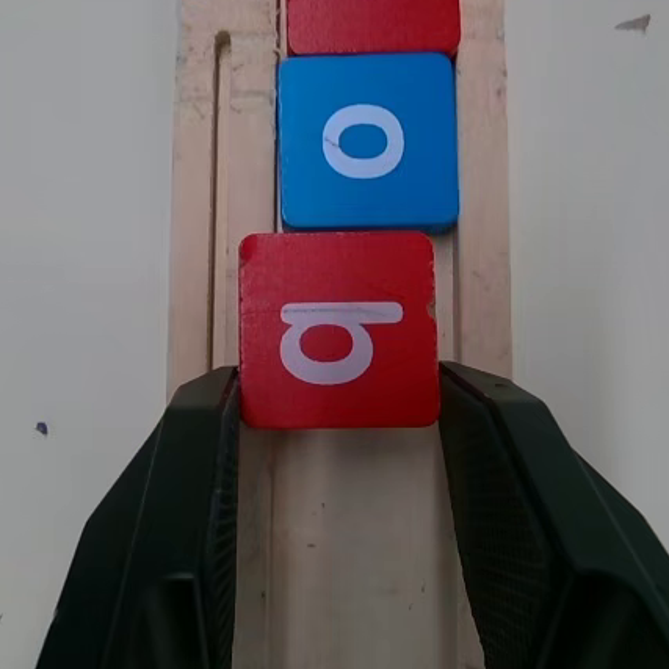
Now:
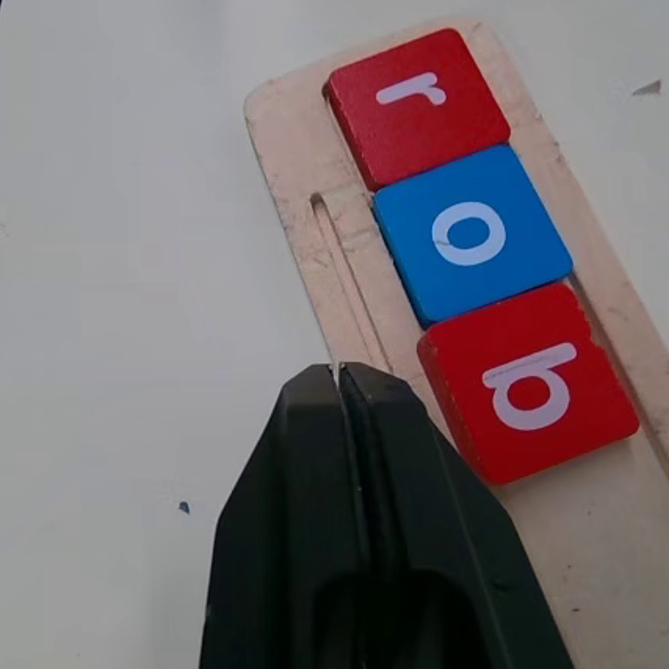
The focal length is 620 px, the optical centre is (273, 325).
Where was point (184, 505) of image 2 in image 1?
[41, 425]
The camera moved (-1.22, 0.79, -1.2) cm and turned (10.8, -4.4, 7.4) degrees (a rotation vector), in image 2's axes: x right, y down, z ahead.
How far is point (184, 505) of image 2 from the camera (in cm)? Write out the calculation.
Match in image 1: (41, 425)
Lens distortion: small
Without the rotation = (41, 425) rotated by (-10.8, 4.4, -7.4) degrees = (106, 573)
Shift in x = 106 − 184 = -78 px
Pixels from centre = 106 − 273 = -167 px
Depth = (focal length × move right − pixels from centre × move ahead) ÷ shift = (620 × (-1.22) − (-167) × (-1.2)) ÷ (-78) = (-756.4 − 200.4) ÷ (-78) = -956.8 ÷ (-78) = 12.3 cm
